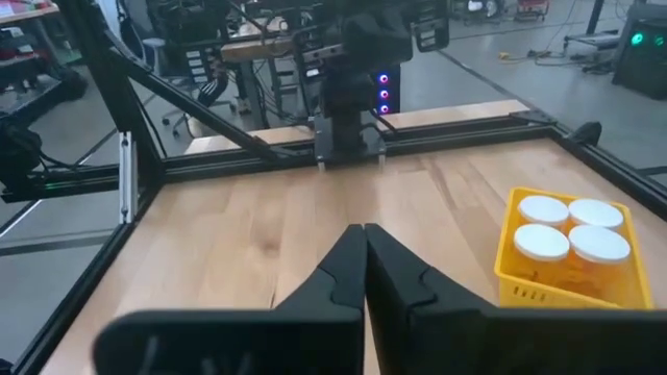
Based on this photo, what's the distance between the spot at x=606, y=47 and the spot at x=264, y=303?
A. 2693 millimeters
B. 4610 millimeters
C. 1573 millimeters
B
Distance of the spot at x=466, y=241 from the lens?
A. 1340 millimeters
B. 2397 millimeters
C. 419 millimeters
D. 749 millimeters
C
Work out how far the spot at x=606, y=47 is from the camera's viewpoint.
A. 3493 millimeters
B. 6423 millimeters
A
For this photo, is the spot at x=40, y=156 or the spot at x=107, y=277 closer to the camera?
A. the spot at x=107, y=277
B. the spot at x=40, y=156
A
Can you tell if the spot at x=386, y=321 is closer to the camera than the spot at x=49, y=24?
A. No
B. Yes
B
